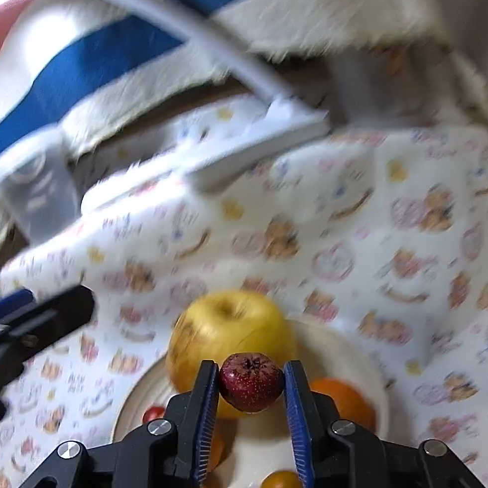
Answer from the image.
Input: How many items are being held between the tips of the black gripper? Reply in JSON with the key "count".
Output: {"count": 1}
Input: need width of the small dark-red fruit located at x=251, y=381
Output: 2.5 cm
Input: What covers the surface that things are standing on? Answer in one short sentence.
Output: The surface is covered with a white cloth printed with small cartoon bears.
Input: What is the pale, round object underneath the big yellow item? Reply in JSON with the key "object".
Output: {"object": "plate"}
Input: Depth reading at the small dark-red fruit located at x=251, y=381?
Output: 11.1 cm
